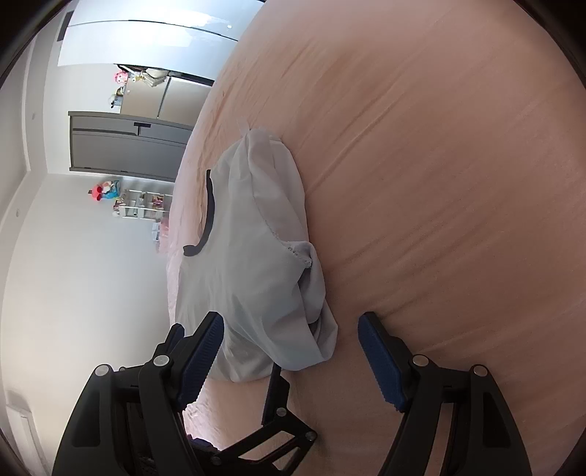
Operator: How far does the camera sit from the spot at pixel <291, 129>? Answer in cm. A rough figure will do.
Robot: 20 cm
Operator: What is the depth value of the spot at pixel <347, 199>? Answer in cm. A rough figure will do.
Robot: 14 cm
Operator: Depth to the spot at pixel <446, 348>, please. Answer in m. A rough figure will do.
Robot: 0.08 m
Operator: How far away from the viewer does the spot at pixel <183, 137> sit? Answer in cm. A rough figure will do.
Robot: 216 cm
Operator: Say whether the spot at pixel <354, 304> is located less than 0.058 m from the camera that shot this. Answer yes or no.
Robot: No
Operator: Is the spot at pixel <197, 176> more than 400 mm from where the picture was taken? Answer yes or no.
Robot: Yes
